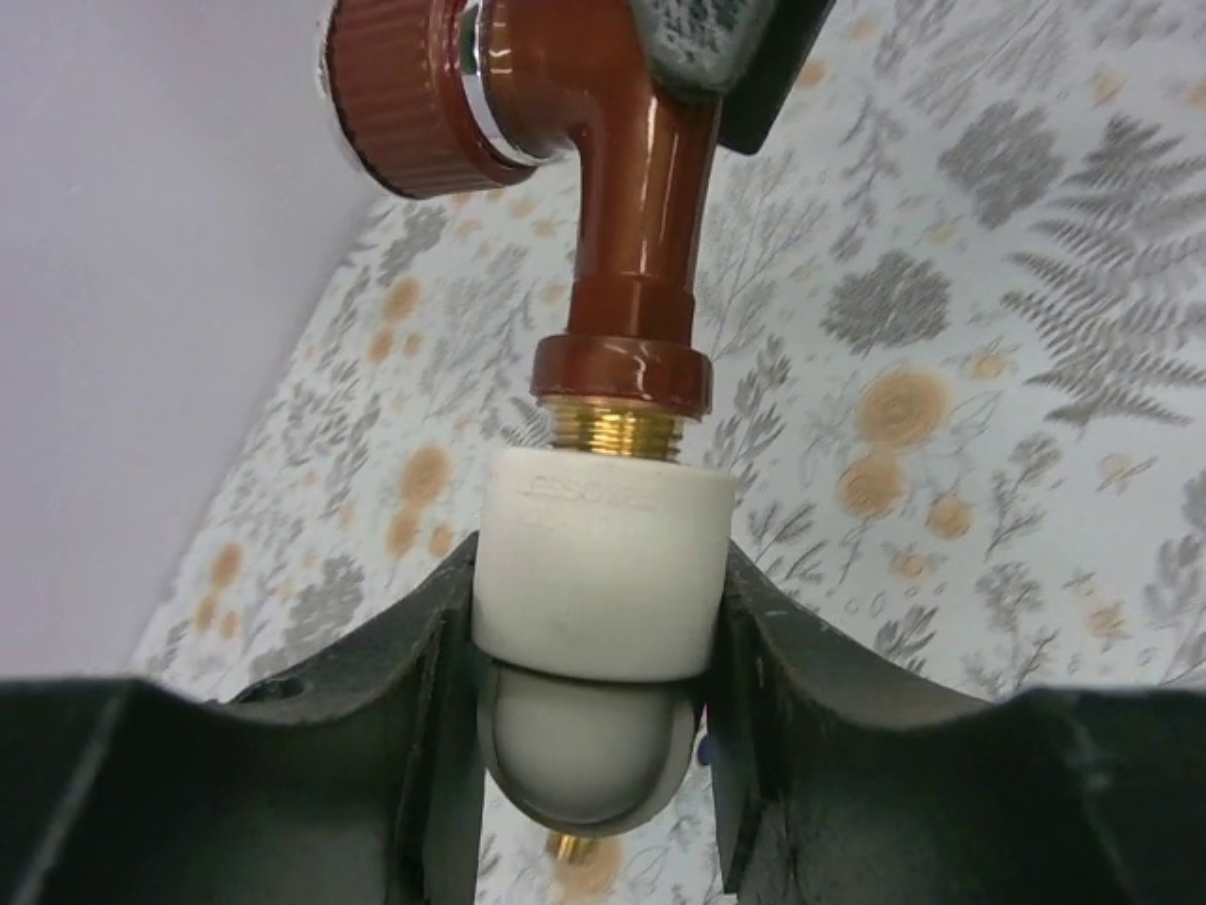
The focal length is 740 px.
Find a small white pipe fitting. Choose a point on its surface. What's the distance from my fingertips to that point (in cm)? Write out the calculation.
Where the fingertips would meet: pixel (604, 552), depth ≈ 14.9 cm
Small white pipe fitting: pixel (600, 547), depth ≈ 9.9 cm
Forward = object depth − fingertip depth = 9.9 − 14.9 = -5.0 cm
Right of the fingertips ≈ 0.0 cm
Down from the fingertips ≈ -0.7 cm
Total distance = √(forward² + right² + down²) = √((-5.0)² + 0.0² + (-0.7)²) = 5.0 cm
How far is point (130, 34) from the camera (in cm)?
52.2
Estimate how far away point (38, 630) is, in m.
0.58
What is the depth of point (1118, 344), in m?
0.31
